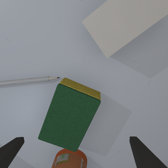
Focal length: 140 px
Query: Estimate the left/right move needed to align the gripper with the block at pixel (127, 17). [centimetres]
Result: The lateral move that lines the hand up with the block at pixel (127, 17) is 5.3 cm to the right.
Query: How far do I shift left or right to line up with the pen? [centimetres]
Result: The left/right displacement of the pen relative to the tool tip is 9.6 cm to the left.
Query: In the image, to point at the block at pixel (127, 17), up or down for the end effector?
Result: In image space, the end effector points at the block at pixel (127, 17) after moving up.
